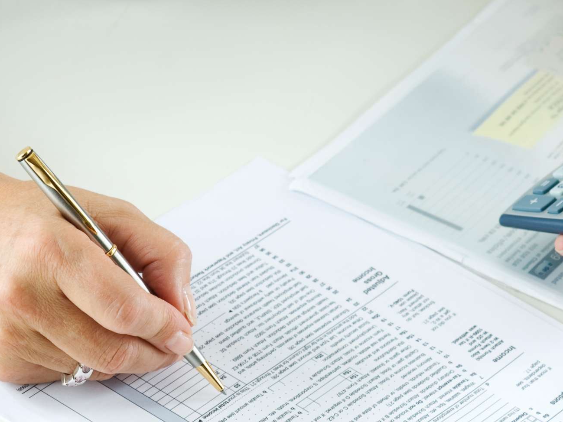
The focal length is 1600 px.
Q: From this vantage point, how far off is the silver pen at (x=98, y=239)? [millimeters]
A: Looks like 639mm.
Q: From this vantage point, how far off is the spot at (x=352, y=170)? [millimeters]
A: Looks like 762mm.
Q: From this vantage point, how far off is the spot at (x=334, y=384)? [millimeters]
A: Looks like 647mm.
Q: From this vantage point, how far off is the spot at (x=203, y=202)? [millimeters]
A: Looks like 744mm.
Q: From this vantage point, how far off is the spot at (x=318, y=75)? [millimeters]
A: Looks like 823mm.
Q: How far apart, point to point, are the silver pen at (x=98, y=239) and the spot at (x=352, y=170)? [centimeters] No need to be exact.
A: Roughly 16cm.
